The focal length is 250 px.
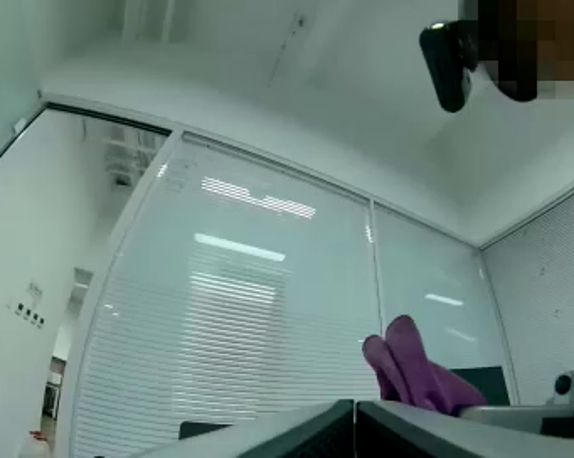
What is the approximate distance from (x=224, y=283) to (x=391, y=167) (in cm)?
175.7

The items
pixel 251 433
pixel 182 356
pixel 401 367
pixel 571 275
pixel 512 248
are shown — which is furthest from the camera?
pixel 512 248

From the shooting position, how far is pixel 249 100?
1.90m

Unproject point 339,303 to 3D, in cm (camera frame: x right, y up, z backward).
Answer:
(25.3, -37.3, -121.1)

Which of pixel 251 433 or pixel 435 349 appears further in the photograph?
pixel 435 349

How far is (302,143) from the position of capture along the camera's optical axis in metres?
1.82

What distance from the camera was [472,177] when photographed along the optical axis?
2.36 m

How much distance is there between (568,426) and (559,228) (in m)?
2.32

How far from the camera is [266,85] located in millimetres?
2100

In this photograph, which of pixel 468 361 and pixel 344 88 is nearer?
pixel 468 361

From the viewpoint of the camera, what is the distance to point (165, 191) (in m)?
1.25

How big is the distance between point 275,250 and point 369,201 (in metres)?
0.85

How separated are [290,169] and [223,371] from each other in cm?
120.1

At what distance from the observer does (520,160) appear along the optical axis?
1.81m

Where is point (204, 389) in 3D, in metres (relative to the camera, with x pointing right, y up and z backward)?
(-0.329, -0.564, -0.823)

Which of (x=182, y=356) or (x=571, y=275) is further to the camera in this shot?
(x=571, y=275)

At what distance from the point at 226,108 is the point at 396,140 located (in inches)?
66.65

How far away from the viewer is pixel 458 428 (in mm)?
50

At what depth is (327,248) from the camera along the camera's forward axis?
1.39 m

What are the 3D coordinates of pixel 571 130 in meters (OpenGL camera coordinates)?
(2.347, 1.038, -1.337)

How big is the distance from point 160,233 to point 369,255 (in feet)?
3.66

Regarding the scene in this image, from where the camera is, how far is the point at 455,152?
8.539 feet

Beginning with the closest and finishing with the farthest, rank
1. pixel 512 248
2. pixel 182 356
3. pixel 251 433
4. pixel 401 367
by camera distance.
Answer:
pixel 251 433, pixel 401 367, pixel 182 356, pixel 512 248
